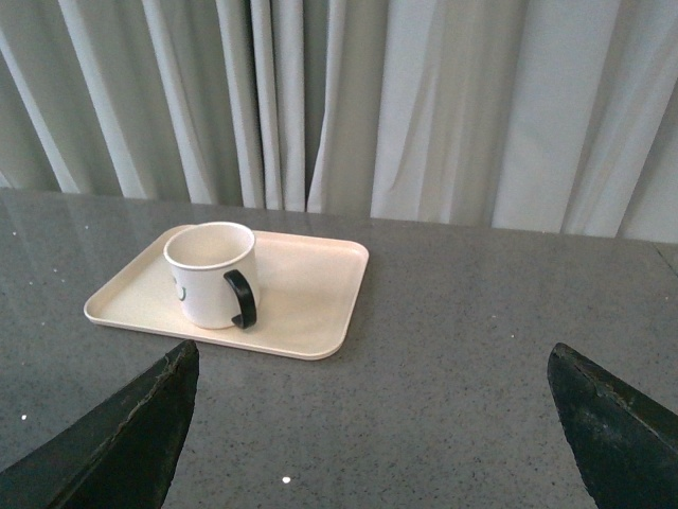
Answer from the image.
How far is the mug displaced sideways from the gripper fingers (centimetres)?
16.2 centimetres left
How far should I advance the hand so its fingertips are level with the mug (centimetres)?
35.8 centimetres
